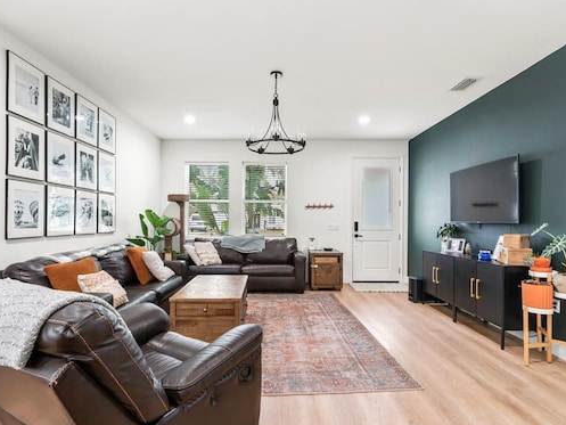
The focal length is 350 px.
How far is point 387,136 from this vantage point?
6.26 metres

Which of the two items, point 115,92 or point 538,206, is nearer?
point 538,206

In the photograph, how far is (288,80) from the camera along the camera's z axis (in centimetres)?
372

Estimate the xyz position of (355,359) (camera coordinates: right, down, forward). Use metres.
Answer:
(0.61, 1.24, 2.91)

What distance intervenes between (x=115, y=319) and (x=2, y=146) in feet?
8.23

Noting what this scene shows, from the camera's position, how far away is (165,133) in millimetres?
6057

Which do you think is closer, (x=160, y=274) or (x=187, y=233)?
(x=160, y=274)

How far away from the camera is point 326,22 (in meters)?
2.65

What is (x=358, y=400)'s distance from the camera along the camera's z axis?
7.40 feet

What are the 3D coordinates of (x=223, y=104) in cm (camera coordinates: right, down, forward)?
(-77, -139, 449)

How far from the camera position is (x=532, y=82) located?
3451 millimetres

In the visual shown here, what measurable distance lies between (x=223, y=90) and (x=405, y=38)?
2.03m

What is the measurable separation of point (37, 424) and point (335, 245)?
5.72 metres

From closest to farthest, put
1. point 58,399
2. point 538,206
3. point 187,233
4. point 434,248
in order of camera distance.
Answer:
point 58,399 → point 538,206 → point 434,248 → point 187,233

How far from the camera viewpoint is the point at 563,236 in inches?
115

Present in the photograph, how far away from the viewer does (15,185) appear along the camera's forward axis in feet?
9.31

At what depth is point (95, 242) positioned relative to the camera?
4.12 metres

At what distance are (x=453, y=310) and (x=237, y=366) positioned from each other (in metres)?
3.36

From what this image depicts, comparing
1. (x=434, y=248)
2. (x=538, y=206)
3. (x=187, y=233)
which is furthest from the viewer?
(x=187, y=233)

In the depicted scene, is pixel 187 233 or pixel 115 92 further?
pixel 187 233

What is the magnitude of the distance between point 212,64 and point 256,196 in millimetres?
3387

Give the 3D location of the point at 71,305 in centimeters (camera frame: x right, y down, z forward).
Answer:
(-62, 27, 99)

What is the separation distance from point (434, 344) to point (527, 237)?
4.36 feet
